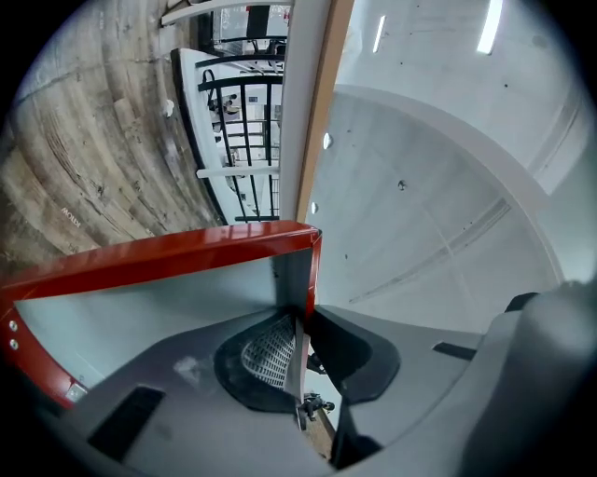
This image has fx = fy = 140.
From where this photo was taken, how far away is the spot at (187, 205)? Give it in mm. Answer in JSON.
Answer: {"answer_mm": 852}
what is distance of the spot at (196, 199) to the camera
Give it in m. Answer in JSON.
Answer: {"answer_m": 0.959}
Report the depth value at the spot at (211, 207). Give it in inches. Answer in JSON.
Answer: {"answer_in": 48.6}
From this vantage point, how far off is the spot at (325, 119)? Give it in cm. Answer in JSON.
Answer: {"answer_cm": 20.1}
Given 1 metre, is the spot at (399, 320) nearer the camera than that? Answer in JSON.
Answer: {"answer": false}
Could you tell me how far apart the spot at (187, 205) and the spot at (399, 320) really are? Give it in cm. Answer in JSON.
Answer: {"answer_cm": 444.4}
